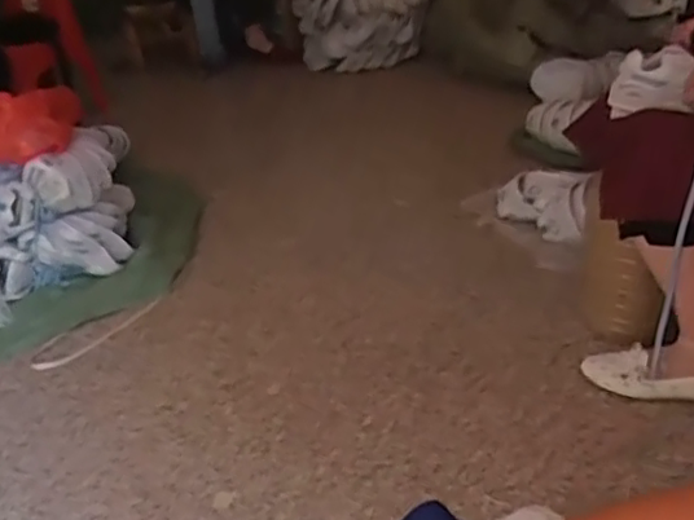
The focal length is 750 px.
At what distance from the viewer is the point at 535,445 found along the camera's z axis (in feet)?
3.70

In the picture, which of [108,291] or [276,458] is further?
[108,291]

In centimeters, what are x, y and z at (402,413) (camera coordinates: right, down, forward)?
(8.8, 24.7, 121.4)

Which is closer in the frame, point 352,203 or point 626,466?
point 626,466

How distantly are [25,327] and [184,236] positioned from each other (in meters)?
0.43

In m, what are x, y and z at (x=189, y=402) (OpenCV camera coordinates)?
(-0.271, 0.247, 1.279)

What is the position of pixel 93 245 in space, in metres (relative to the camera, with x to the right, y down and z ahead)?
(-0.552, -0.032, 1.607)

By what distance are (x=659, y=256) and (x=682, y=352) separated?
16.7 centimetres

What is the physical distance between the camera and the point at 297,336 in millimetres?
1383

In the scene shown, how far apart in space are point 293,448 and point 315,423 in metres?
0.06

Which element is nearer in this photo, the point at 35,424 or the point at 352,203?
the point at 35,424

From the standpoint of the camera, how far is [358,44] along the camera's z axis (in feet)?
8.73

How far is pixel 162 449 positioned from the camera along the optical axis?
1.19 metres

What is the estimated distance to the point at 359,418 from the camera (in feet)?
4.01

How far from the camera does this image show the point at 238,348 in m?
1.38

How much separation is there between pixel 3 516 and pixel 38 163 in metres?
0.70

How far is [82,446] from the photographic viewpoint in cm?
121.0

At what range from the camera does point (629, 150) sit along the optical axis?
3.491 feet

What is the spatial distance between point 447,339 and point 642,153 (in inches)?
17.39

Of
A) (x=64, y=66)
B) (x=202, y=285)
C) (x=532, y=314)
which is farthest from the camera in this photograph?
(x=64, y=66)

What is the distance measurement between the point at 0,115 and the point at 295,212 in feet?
2.23

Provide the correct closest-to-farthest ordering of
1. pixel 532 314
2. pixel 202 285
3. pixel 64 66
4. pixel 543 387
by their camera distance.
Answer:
pixel 543 387 < pixel 532 314 < pixel 202 285 < pixel 64 66

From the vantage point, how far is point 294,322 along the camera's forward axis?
1420 mm
